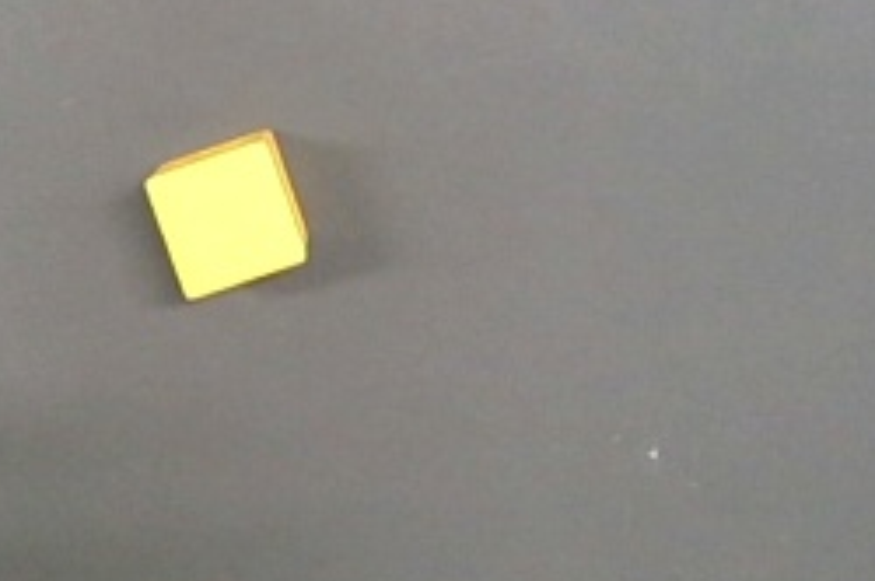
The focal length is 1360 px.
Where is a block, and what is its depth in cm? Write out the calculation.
Pixel: (225, 204)
Edges: (207, 151), (250, 281)
Apparent span = sqrt((250 - 207)^2 + (281 - 151)^2) = 137 px
Physical span: about 5.2 cm
Distance from the camera = focal length * physical span / apparent span = 1360 * 5.2 / 137 = 51.6 cm
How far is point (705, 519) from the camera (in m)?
0.578
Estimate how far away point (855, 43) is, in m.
0.554
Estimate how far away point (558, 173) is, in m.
0.564
